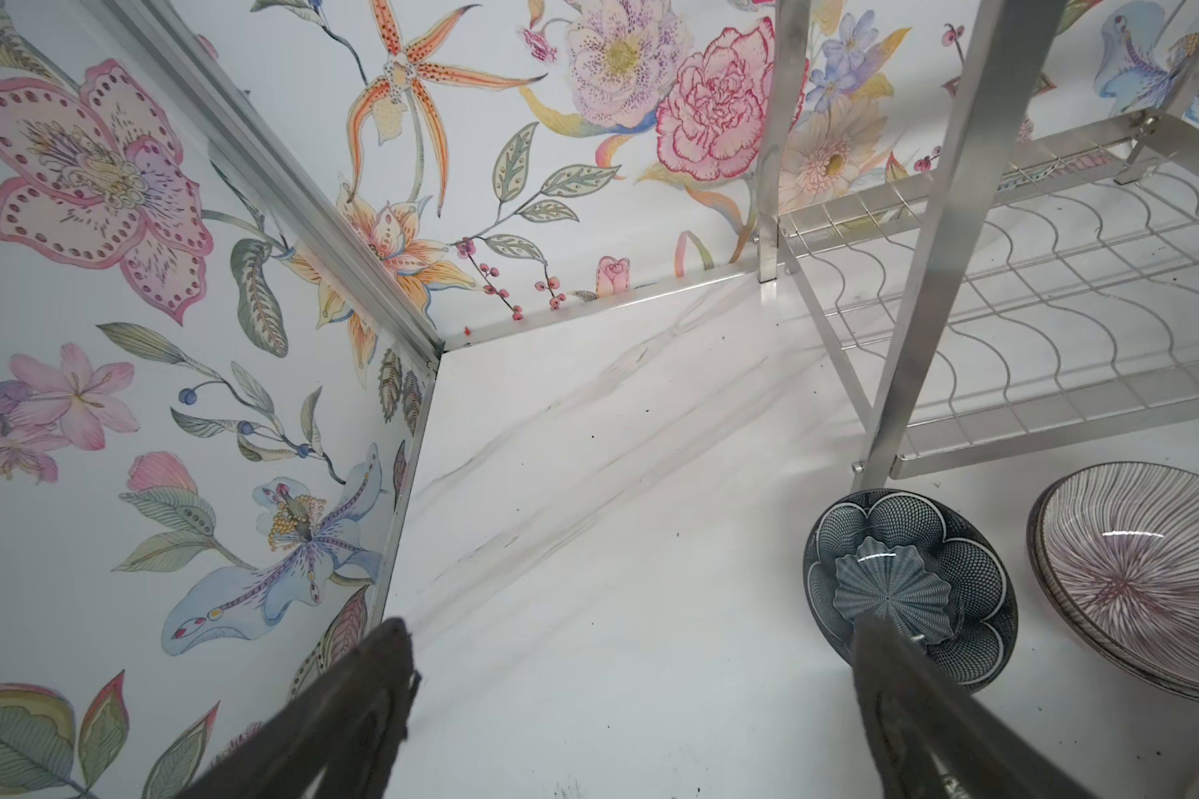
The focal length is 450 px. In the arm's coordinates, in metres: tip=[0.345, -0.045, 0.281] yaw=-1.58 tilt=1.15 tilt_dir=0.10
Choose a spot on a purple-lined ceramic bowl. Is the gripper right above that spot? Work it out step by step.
Purple-lined ceramic bowl: at (1163, 588)
Going straight down, the gripper lands at: (728, 728)
Error right in the picture ~ 0.270 m
Error up in the picture ~ 0.056 m
Picture right, in the arm's axes = (cos(yaw), sin(yaw)) = (cos(-1.58), sin(-1.58)) = (-0.009, -1.000)
Picture up, in the arm's axes = (-sin(yaw), cos(yaw)) = (1.000, -0.009)
Move = error right * picture right + error up * picture up = 0.270 * (-0.009, -1.000) + 0.056 * (1.000, -0.009) = (0.054, -0.271) m
Goal = tip + move = (0.345, -0.045) + (0.054, -0.271) = (0.399, -0.316) m
Distance to move = sqrt(0.054**2 + (-0.271)**2) = 0.276 m
Lined up (within 0.02 m)? 0.276 >= 0.02, so no
